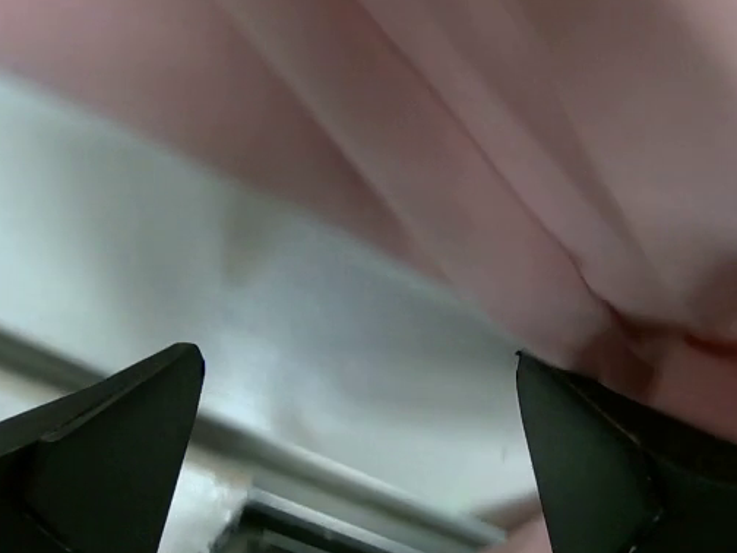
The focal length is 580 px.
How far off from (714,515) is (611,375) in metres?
0.078

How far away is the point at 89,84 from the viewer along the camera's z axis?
117 millimetres

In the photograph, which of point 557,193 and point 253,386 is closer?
point 557,193

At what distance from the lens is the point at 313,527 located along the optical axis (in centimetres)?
23.5

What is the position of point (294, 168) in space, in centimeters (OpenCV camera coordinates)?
(-1.6, -2.3, 12.2)

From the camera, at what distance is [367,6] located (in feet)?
0.323

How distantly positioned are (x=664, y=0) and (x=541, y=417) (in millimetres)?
84

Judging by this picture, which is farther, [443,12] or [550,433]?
[550,433]

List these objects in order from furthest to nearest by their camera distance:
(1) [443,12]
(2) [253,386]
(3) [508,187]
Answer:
1. (2) [253,386]
2. (3) [508,187]
3. (1) [443,12]

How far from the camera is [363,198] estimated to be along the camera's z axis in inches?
4.88

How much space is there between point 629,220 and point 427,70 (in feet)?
0.160

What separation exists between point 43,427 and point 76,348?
102 mm

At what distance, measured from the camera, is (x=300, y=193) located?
4.97 inches

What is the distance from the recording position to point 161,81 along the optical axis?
0.114 metres

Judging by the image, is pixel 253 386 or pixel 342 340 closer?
pixel 342 340

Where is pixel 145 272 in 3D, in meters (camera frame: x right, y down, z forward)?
(-0.059, -0.001, 0.152)

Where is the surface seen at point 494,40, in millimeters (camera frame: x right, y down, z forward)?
(21, -40, 97)

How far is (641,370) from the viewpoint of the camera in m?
0.136

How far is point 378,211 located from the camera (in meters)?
0.126

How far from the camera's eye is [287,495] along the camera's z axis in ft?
0.731

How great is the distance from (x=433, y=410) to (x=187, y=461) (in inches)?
3.86

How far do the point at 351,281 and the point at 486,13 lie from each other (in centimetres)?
6.8

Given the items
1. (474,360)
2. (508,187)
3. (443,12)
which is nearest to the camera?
(443,12)
